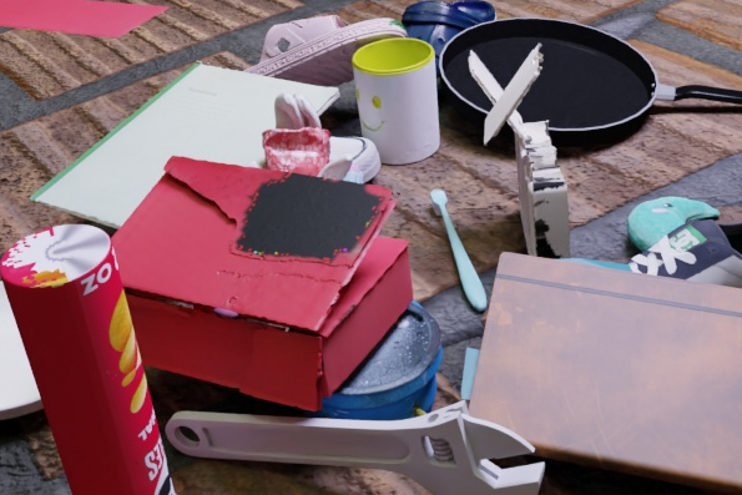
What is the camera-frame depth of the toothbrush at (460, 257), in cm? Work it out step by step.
Opposite edges: (433, 189), (482, 313)
True span across the view ≈ 11.7 cm
Span in pixels = √((482 − 433)² + (313 − 189)²) = 133 px
Focal length ≈ 1140 px
Depth = focal length × true span / span in pixels = 1140 × 11.7 / 133 = 100.3 cm
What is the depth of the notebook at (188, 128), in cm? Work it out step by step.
Opposite edges: (33, 200), (337, 91)
True span across the view ≈ 30.1 cm
Span in pixels = √((337 − 33)² + (200 − 91)²) = 323 px
Depth = focal length × true span / span in pixels = 1140 × 30.1 / 323 = 106.2 cm
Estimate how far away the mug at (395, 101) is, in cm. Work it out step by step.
Opposite edges: (391, 38), (404, 164)
True span across the view ≈ 13.0 cm
Span in pixels = √((404 − 391)² + (164 − 38)²) = 127 px
Depth = focal length × true span / span in pixels = 1140 × 13.0 / 127 = 116.7 cm
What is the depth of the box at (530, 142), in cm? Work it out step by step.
Opposite edges: (474, 51), (541, 256)
True span across the view ≈ 18.0 cm
Span in pixels = √((541 − 474)² + (256 − 51)²) = 216 px
Depth = focal length × true span / span in pixels = 1140 × 18.0 / 216 = 95.0 cm
